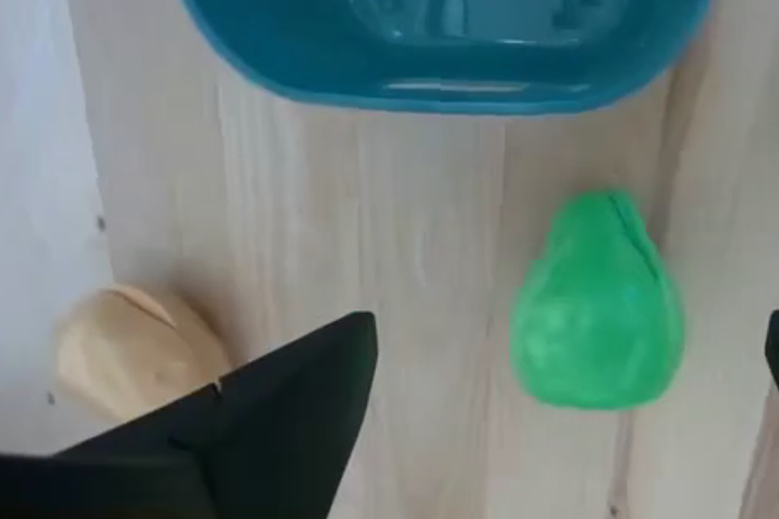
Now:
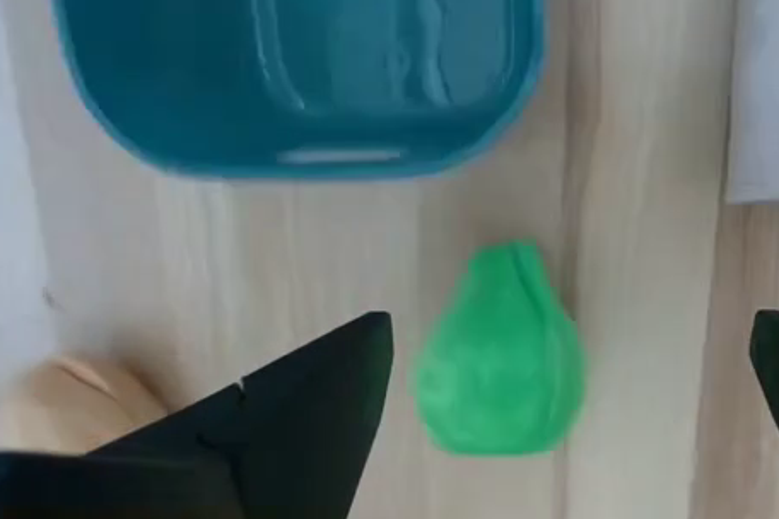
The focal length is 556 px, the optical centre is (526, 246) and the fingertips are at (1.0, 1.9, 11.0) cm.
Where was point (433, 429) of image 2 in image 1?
[528, 379]
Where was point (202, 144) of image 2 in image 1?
[304, 66]
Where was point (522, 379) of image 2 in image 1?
[621, 332]
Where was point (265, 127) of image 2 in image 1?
[354, 51]
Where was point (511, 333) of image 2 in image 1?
[612, 285]
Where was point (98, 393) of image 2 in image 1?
[161, 324]
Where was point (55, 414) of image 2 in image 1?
[120, 344]
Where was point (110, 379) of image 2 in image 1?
[171, 311]
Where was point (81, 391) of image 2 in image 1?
[145, 322]
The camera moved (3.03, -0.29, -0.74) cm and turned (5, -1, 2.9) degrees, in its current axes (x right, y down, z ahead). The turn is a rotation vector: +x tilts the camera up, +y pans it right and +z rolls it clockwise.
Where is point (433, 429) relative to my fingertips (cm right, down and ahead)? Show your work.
Same point in image 1: (528, 379)
Lens distortion: small
Corrected for the turn = (528, 379) rotated by (-5, 1, -2.9) degrees = (546, 431)
Parallax in x = 546 - 433 = 113 px
Pixels from centre = 546 - 526 = 20 px
Depth = (focal length * move right - pixels from centre * move ahead) / parallax = (556 * 3.03 - 20 * (-0.74)) / 113 = (1684.68 - (-14.8)) / 113 = 1699.48 / 113 = 15.0 cm
Right of the camera = (x - centre x) * depth / focal length = (433 - 526) * 15.0 / 556 = -2.5 cm
Down from the camera = (y - centre y) * depth / focal length = (429 - 246) * 15.0 / 556 = 4.9 cm
From the fingertips = (right, down, depth) - fingertips = (-2.5, 4.9, 15.0) - (1.0, 1.9, 11.0) = (-3.5, 3.0, 4.0) cm
Is that point where the fingertips would close? no
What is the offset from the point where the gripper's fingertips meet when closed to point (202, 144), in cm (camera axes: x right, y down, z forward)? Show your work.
Same point in image 1: (304, 66)
Lens distortion: small
Corrected for the turn = (304, 66) rotated by (-5, 1, -2.9) degrees = (313, 130)
Parallax in x = 313 - 202 = 111 px
Pixels from centre = 313 - 526 = -213 px
Depth = (focal length * move right - pixels from centre * move ahead) / parallax = (556 * 3.03 - (-213) * (-0.74)) / 111 = (1684.68 - 157.62) / 111 = 1527.06 / 111 = 13.8 cm
Right of the camera = (x - centre x) * depth / focal length = (202 - 526) * 13.8 / 556 = -8.0 cm
Down from the camera = (y - centre y) * depth / focal length = (144 - 246) * 13.8 / 556 = -2.5 cm
From the fingertips = (right, down, depth) - fingertips = (-8.0, -2.5, 13.8) - (1.0, 1.9, 11.0) = (-9.0, -4.4, 2.8) cm
Is that point where the fingertips would close? no
